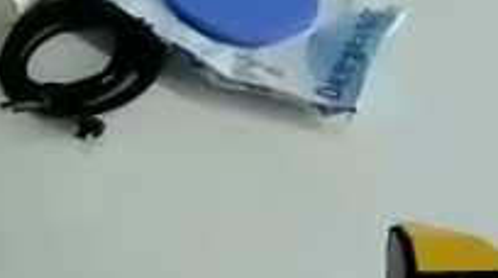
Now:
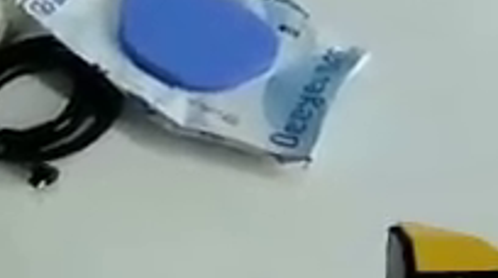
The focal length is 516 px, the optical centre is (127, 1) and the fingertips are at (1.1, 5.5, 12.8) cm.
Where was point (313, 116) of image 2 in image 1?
[355, 69]
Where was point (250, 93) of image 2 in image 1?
[293, 49]
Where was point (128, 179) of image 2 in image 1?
[173, 131]
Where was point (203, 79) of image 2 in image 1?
[246, 34]
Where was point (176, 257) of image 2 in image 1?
[226, 207]
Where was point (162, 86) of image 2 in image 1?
[207, 40]
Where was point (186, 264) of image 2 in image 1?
[236, 214]
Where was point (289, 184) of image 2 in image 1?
[332, 136]
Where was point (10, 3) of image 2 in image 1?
out of view
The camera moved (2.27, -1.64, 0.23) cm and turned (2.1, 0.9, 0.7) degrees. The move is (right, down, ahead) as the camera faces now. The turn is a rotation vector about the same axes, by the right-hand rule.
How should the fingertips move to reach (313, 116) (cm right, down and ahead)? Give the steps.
Same point in image 1: (355, 69)
Lens distortion: too large to triangulate
Depth by eye ≈ 27.0 cm
Right of the camera ≈ 10.4 cm
Down from the camera ≈ 6.4 cm
Offset = (right, down, depth) - fingertips = (10.4, 6.4, 27.0) - (1.1, 5.5, 12.8) = (9.3, 0.9, 14.2) cm
Would the fingertips close on that exact spot? no
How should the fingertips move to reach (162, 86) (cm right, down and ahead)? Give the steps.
Same point in image 1: (207, 40)
Lens distortion: small
Without the rotation = (207, 40) rotated by (-2.1, -0.9, -0.7) degrees = (200, 58)
Shift in x = 200 - 162 = 38 px
Pixels from centre = 200 - 127 = 73 px
Depth = (focal length × move right - pixels from centre × move ahead) / shift = (516 × 2.27 - 73 × 0.23) / 38 = (1171.32 - 16.79) / 38 = 1154.53 / 38 = 30.4 cm
Right of the camera = (x - centre x) × depth / focal length = (162 - 127) × 30.4 / 516 = 2.1 cm
Down from the camera = (y - centre y) × depth / focal length = (86 - 1) × 30.4 / 516 = 5.0 cm
Offset = (right, down, depth) - fingertips = (2.1, 5.0, 30.4) - (1.1, 5.5, 12.8) = (1.0, -0.5, 17.6) cm
Would the fingertips close on that exact spot? no
